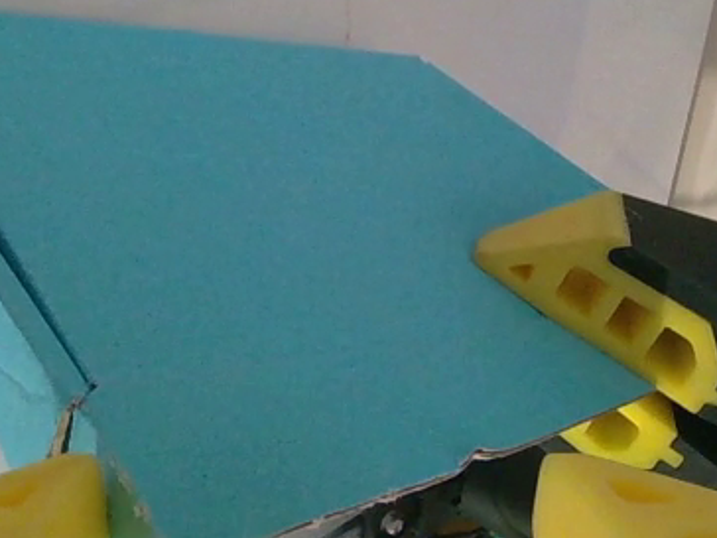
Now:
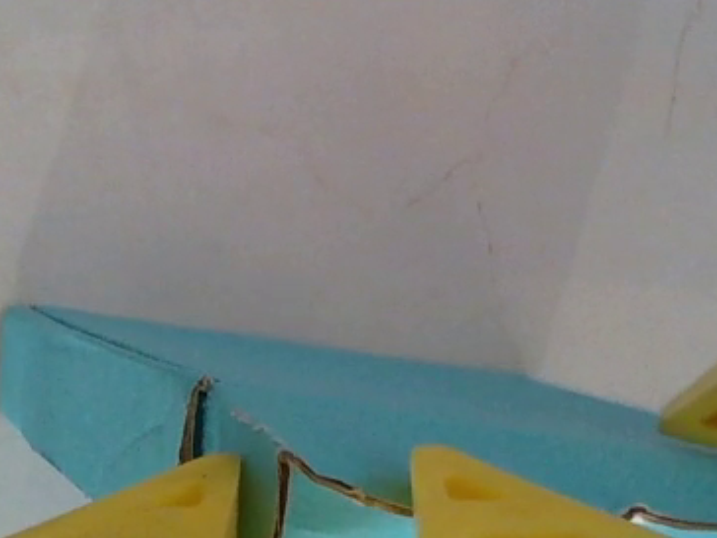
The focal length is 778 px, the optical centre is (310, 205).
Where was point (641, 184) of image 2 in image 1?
[481, 24]
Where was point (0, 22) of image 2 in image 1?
out of view
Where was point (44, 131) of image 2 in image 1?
out of view
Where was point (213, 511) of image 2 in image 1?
on the gripper
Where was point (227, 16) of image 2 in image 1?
out of view
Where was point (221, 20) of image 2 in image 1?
out of view
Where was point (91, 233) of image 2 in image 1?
out of view
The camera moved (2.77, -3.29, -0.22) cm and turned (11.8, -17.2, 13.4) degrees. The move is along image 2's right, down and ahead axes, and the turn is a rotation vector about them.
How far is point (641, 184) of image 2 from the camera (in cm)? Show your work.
In image 1: (481, 24)
Lens distortion: small
With the camera's turn undone = (481, 24) rotated by (-11.8, 17.2, -13.4) degrees = (706, 111)
Parallax in y = 111 - 184 = -73 px
Pixels from centre = 111 - 205 = -94 px
Depth = (focal length · move down - pixels from centre · move ahead) / parallax = (778 · (-3.29) - (-94) · (-0.22)) / (-73) = (-2559.62 - 20.68) / (-73) = -2580.3 / (-73) = 35.3 cm
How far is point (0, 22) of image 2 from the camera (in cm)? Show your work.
In image 1: out of view, so can't triangulate
Depth ≈ 21.2 cm
